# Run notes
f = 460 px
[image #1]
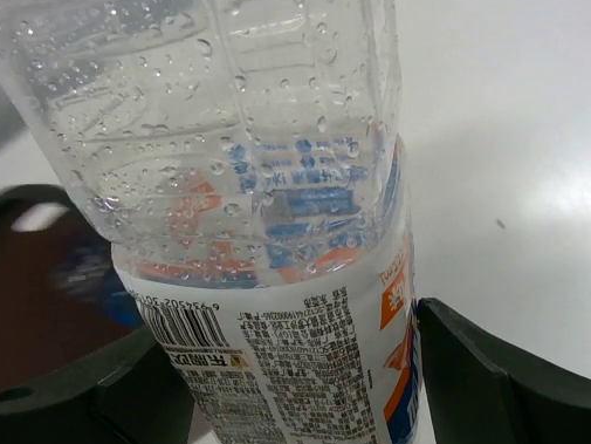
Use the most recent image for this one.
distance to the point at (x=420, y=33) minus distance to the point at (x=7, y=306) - 7.5 cm
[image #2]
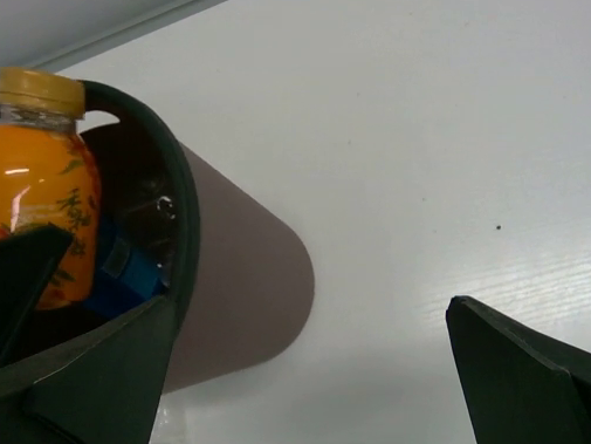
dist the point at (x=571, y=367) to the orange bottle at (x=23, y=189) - 23.2 cm
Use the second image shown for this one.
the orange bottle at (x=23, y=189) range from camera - 22.3 cm
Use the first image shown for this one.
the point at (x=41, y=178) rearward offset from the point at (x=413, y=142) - 27.1 cm
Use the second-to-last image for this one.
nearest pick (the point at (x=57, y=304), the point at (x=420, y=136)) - The point at (x=57, y=304)
